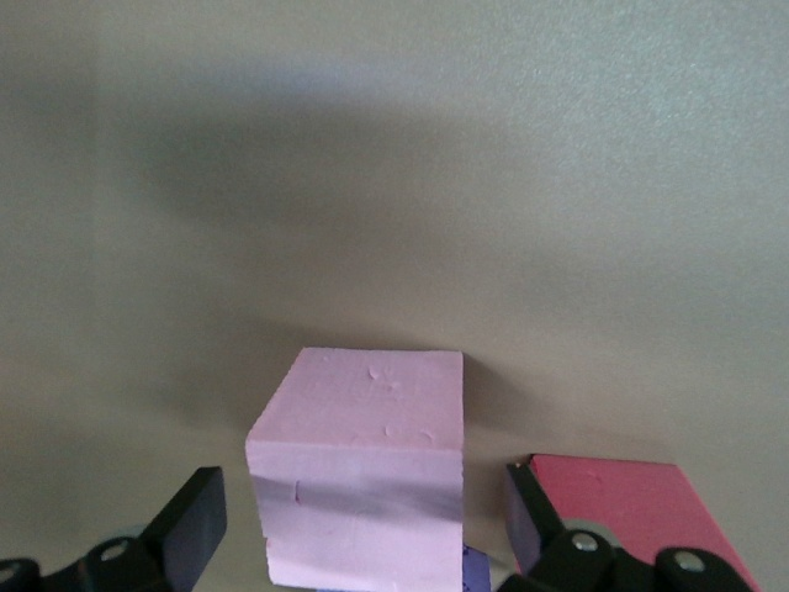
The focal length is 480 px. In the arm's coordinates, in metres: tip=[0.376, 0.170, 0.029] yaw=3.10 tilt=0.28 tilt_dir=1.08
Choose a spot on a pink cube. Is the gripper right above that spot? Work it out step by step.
Pink cube: pixel (361, 463)
Going straight down, the gripper lands at: (365, 471)
Gap right in the image ≈ 0.003 m
Gap up in the image ≈ 0.023 m
Image right, in the arm's axes = (cos(yaw), sin(yaw)) = (cos(3.10), sin(3.10)) = (-0.999, 0.042)
Image up, in the arm's axes = (-sin(yaw), cos(yaw)) = (-0.042, -0.999)
Move = gap right × image right + gap up × image up = 0.003 × (-0.999, 0.042) + 0.023 × (-0.042, -0.999) = (-0.004, -0.023) m
New position = tip + move = (0.376, 0.170) + (-0.004, -0.023) = (0.372, 0.147) m
Distance to move = √((-0.004)² + (-0.023)²) = 0.023 m
Lined up (within 0.02 m)? 0.023 ≥ 0.02, so no
